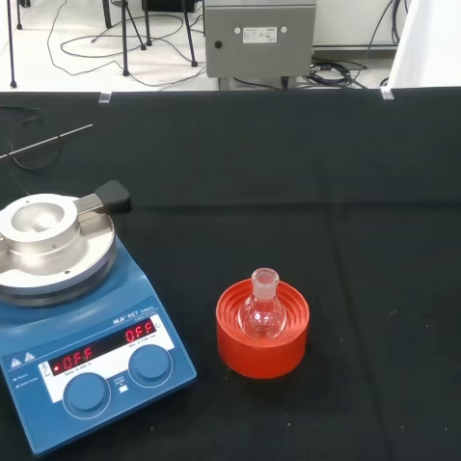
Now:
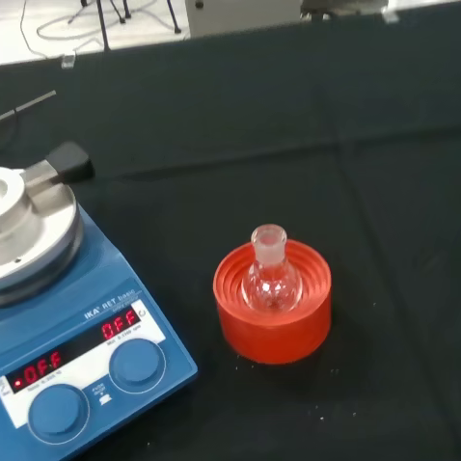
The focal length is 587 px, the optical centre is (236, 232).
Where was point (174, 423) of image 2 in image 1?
[173, 415]
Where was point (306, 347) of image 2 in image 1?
[283, 368]
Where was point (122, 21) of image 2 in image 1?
[143, 48]
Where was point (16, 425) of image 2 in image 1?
[53, 400]
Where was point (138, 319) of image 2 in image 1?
[154, 330]
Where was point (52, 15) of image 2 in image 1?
[76, 32]
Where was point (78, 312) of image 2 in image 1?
[108, 318]
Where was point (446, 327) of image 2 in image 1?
[394, 366]
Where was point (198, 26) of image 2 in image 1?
[214, 67]
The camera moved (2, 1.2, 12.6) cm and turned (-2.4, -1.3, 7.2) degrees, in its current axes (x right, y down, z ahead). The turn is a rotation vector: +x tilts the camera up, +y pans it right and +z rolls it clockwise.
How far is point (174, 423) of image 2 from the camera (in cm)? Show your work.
Same point in image 1: (173, 415)
Lens distortion: small
Without the rotation = (173, 415) rotated by (2.4, 1.3, -7.2) degrees = (209, 394)
Shift in x = 209 - 174 = 35 px
Pixels from centre = 209 - 236 = -27 px
Depth = (focal length * move right - pixels from centre * move ahead) / shift = (587 * 2 - (-27) * 12.6) / 35 = (1174 - (-340.2)) / 35 = 1514.2 / 35 = 43.3 cm
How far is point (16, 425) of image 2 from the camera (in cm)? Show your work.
Same point in image 1: (53, 400)
Lens distortion: small
Without the rotation = (53, 400) rotated by (2.4, 1.3, -7.2) degrees = (90, 393)
Shift in x = 90 - 16 = 74 px
Pixels from centre = 90 - 236 = -146 px
Depth = (focal length * move right - pixels from centre * move ahead) / shift = (587 * 2 - (-146) * 12.6) / 74 = (1174 - (-1839.6)) / 74 = 3013.6 / 74 = 40.7 cm
